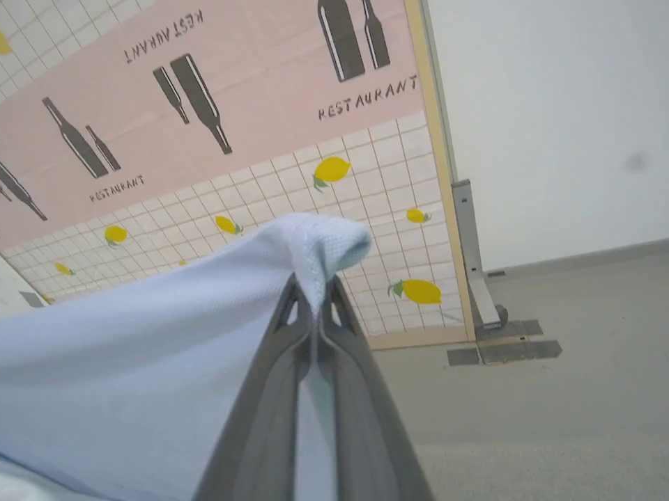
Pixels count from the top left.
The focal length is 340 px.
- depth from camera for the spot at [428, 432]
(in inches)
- Maybe 29.7 inches.
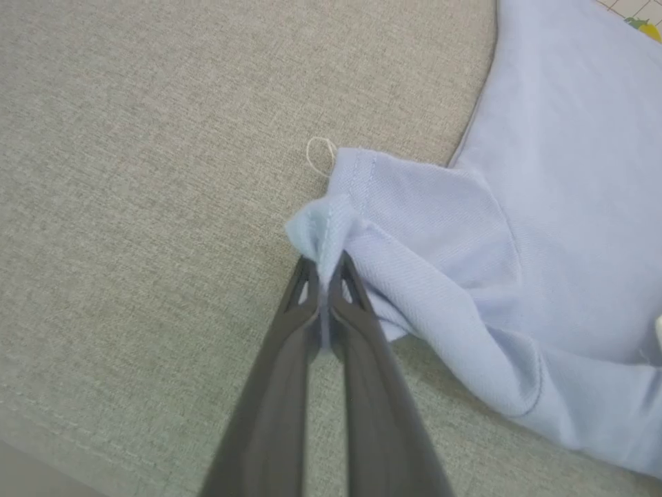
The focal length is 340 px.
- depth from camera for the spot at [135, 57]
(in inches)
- Maybe 6.2 inches.
